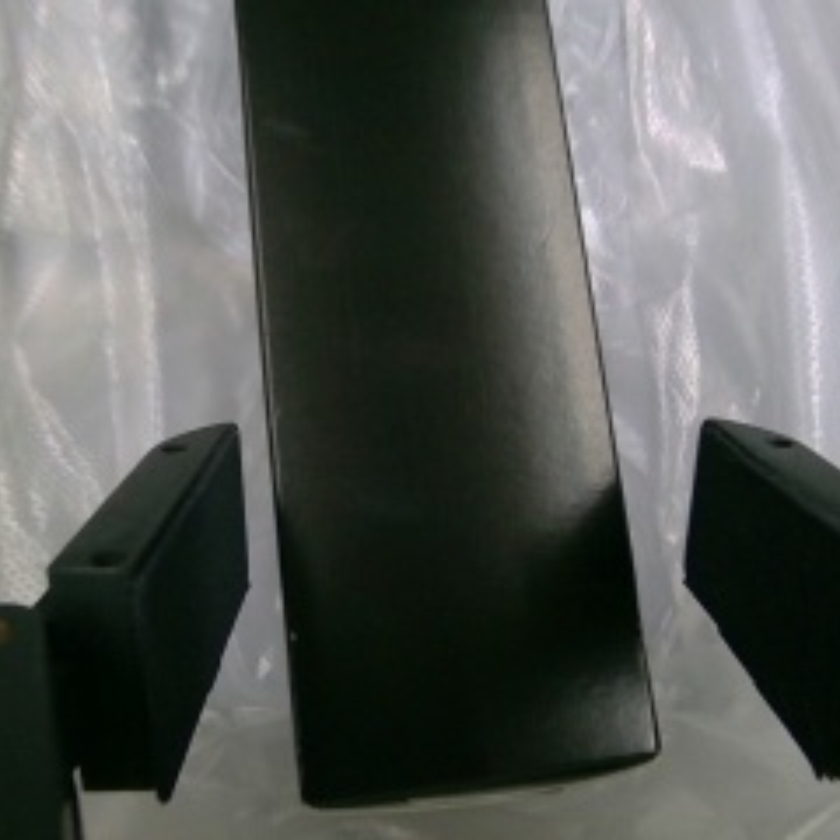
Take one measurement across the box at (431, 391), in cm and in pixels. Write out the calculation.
Real size ≈ 4.7 cm
Endpoints: (269, 406), (603, 376)
Size in the image = sqrt((603 - 269)^2 + (406 - 376)^2) = 335 px
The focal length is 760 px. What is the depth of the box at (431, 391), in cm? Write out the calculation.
Depth = focal length * real size / size in the image = 760 * 4.7 / 335 = 10.7 cm
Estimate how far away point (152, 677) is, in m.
0.07
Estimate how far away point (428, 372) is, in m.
0.11
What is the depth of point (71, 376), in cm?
14.2
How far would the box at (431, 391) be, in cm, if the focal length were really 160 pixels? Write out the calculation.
Depth = focal length * real size / size in the image = 160 * 4.7 / 335 = 2.2 cm
